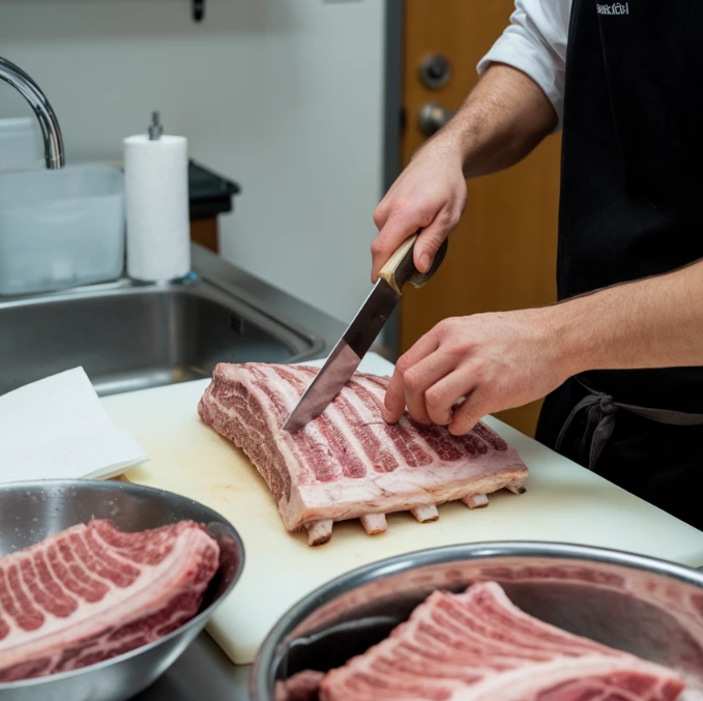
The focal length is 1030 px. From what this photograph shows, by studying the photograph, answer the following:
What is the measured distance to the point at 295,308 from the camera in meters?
1.90

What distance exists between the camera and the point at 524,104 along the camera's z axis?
5.53 ft

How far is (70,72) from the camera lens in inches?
105

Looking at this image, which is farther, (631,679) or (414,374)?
(414,374)

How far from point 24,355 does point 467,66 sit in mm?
1897

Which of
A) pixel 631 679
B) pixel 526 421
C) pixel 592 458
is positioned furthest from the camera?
pixel 526 421

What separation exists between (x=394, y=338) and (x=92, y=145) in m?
1.23

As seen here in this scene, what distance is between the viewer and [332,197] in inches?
128

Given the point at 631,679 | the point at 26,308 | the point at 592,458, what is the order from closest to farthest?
the point at 631,679 → the point at 592,458 → the point at 26,308

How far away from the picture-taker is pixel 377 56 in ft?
10.4

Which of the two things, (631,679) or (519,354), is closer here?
(631,679)

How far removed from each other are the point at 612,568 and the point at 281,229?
96.3 inches

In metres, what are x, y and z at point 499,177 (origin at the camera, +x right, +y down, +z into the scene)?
(0.48, -0.56, 3.35)

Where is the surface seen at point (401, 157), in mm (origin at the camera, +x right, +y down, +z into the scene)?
(157, -610, 3258)

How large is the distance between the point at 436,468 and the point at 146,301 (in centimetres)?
92

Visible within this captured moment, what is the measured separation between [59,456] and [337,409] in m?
0.35

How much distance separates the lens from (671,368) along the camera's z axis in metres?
1.37

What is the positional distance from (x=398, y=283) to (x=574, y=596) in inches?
25.2

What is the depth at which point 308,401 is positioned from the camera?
133 cm

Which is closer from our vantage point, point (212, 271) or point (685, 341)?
point (685, 341)

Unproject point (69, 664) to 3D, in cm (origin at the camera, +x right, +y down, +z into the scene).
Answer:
(-22, 24, 79)

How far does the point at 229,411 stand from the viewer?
1.38 m

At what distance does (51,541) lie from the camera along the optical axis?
942 millimetres
